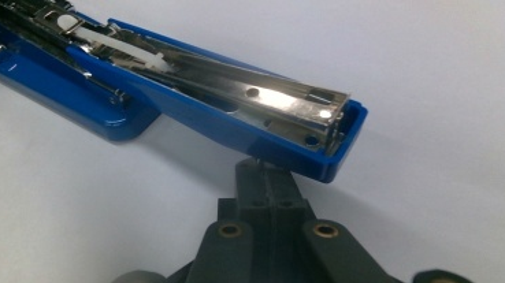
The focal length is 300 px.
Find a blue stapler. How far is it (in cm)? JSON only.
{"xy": [108, 71], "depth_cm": 11.4}
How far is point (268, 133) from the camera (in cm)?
8.9
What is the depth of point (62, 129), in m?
0.137
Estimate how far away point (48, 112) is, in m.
0.142
